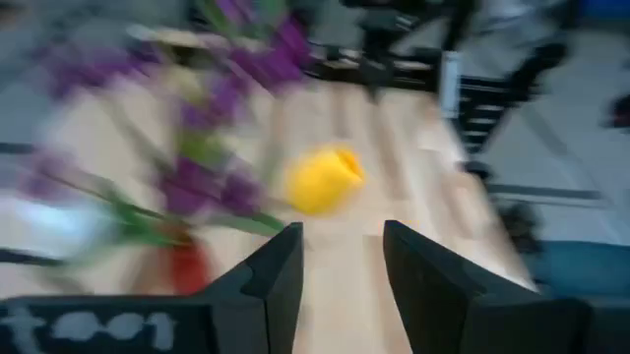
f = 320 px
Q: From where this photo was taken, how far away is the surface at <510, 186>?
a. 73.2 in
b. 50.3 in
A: a. 73.2 in
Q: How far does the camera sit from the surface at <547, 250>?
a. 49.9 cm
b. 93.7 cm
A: a. 49.9 cm
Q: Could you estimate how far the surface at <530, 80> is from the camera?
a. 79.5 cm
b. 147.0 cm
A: a. 79.5 cm
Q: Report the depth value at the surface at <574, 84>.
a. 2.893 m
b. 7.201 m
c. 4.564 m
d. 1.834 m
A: a. 2.893 m
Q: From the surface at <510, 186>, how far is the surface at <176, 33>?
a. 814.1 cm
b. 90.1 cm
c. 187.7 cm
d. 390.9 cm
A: c. 187.7 cm
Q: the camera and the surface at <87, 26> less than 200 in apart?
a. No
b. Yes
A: b. Yes
